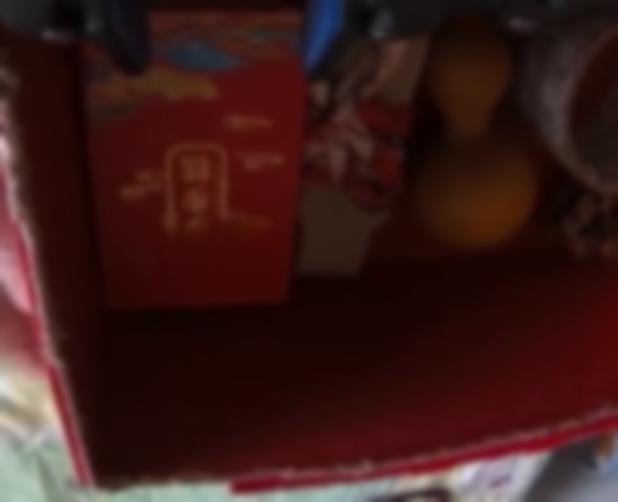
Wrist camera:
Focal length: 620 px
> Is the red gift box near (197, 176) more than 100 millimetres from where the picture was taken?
Yep
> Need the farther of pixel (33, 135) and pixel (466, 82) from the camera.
pixel (466, 82)
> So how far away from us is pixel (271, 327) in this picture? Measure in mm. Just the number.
273
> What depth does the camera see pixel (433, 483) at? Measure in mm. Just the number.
475
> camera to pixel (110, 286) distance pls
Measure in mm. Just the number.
254
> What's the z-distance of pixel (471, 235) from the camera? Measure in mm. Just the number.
263
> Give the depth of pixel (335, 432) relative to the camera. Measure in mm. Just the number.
231
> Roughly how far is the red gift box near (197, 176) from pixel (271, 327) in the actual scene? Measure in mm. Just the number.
78
